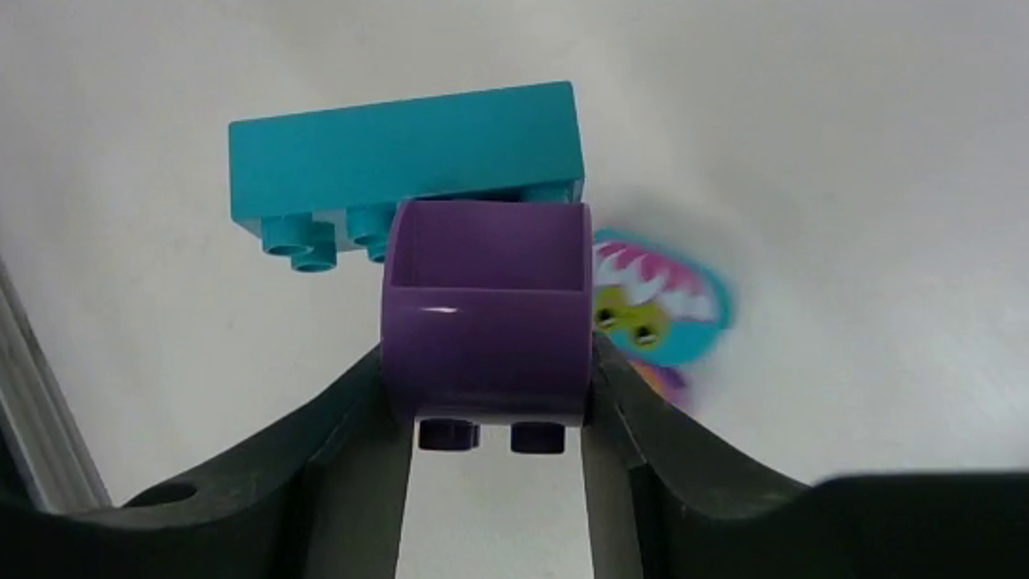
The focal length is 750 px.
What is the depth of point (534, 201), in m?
0.14
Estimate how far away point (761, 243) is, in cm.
27.4
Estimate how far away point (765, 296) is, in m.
0.27
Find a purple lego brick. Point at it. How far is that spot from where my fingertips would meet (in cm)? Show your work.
Where the fingertips would meet: at (497, 348), depth ~ 14.9 cm
Purple lego brick: at (488, 279), depth ~ 12.0 cm
Ahead = object depth - fingertip depth = 12.0 - 14.9 = -2.9 cm
Right of the fingertips ~ 0.0 cm
Down from the fingertips ~ -1.5 cm
Distance = sqrt(ahead**2 + right**2 + down**2) = sqrt((-2.9)**2 + 0.0**2 + (-1.5)**2) = 3.3 cm
